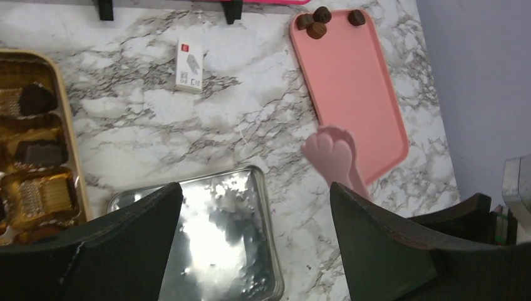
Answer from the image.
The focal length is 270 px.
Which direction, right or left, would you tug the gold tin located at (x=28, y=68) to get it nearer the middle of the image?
right
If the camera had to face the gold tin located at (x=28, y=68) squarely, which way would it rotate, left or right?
left
